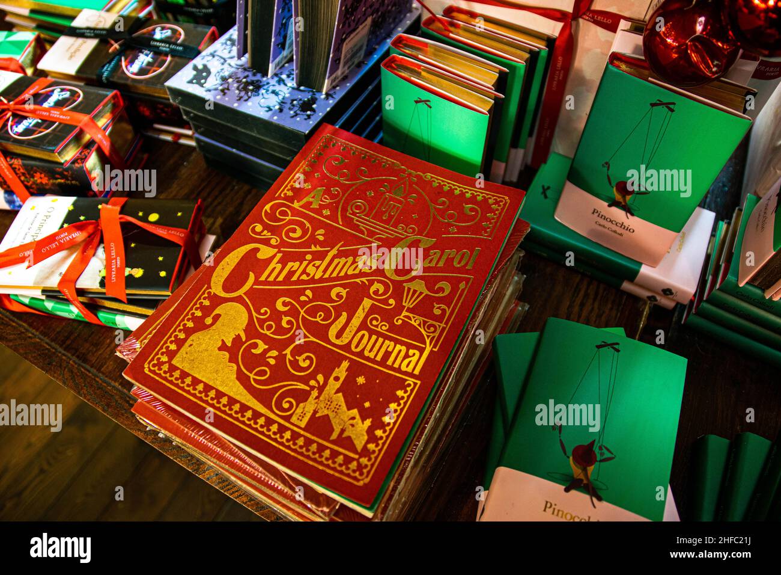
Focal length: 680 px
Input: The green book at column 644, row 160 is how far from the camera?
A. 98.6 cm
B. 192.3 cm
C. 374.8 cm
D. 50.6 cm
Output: D
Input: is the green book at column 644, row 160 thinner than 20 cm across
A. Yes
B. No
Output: A
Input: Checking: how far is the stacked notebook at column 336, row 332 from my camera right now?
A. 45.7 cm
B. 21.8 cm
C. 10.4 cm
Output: A
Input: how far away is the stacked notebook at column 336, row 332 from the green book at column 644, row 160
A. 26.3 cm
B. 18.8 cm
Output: A
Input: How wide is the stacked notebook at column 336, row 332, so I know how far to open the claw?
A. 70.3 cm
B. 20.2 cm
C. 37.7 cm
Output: B
